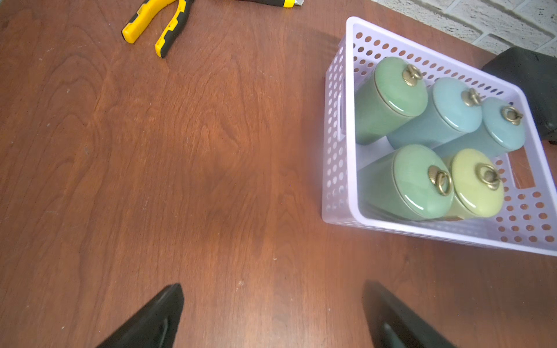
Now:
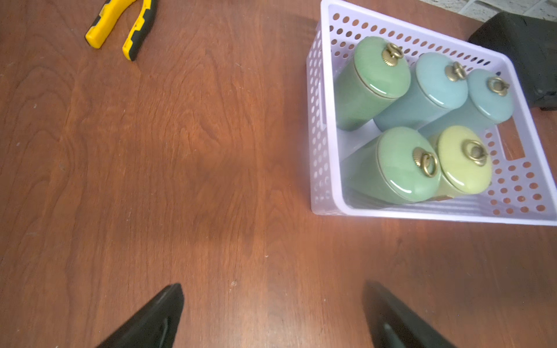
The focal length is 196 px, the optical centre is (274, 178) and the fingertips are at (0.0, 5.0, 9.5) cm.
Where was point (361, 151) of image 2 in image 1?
[374, 165]
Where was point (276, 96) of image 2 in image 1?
[295, 104]
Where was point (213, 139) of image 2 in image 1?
[232, 139]
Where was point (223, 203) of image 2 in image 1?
[236, 202]
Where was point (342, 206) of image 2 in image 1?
[357, 215]
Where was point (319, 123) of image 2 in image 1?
[336, 134]
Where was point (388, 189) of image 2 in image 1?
[401, 203]
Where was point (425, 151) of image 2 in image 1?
[441, 170]
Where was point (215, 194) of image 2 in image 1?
[230, 192]
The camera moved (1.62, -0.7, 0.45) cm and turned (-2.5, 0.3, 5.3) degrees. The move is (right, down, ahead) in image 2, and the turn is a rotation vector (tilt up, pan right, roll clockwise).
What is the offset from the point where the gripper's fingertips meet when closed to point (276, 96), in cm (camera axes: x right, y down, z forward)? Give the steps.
Match in image 1: (295, 104)
Lens distortion: small
Without the rotation = (295, 104) rotated by (2.5, -0.3, -5.3) degrees = (287, 92)
Parallax in x = 287 − 276 = 11 px
Pixels from centre = 287 − 274 = 13 px
Depth = (focal length × move right − pixels from centre × move ahead) / parallax = (196 × 1.62 − 13 × 0.45) / 11 = (317.52 − 5.85) / 11 = 311.67 / 11 = 28.3 cm
Right of the camera ≈ 0.3 cm
Down from the camera ≈ -11.2 cm
Offset = (right, down, depth) − fingertips = (0.3, -11.2, 28.3) − (0.0, 5.0, 9.5) = (0.3, -16.2, 18.8) cm
Between the fingers? no
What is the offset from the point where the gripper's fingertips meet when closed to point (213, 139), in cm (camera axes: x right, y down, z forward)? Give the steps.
Match in image 1: (232, 139)
Lens distortion: small
Without the rotation = (232, 139) rotated by (2.5, -0.3, -5.3) degrees = (227, 134)
Parallax in x = 227 − 213 = 14 px
Pixels from centre = 227 − 274 = -47 px
Depth = (focal length × move right − pixels from centre × move ahead) / parallax = (196 × 1.62 − (-47) × 0.45) / 14 = (317.52 − (-21.15)) / 14 = 338.67 / 14 = 24.2 cm
Right of the camera ≈ -7.5 cm
Down from the camera ≈ -4.5 cm
Offset = (right, down, depth) − fingertips = (-7.5, -4.5, 24.2) − (0.0, 5.0, 9.5) = (-7.5, -9.5, 14.7) cm
Between the fingers? no
